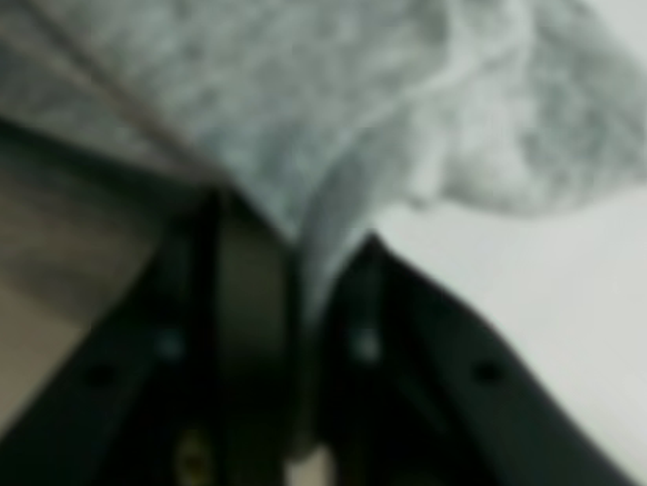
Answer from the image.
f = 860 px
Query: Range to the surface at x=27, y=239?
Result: 12.0 centimeters.
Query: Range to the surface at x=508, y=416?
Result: 7.7 centimeters.
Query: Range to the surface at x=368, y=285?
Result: 9.7 centimeters.
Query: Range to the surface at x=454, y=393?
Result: 8.0 centimeters.
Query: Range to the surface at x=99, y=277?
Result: 12.1 centimeters.
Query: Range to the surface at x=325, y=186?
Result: 9.9 centimeters.
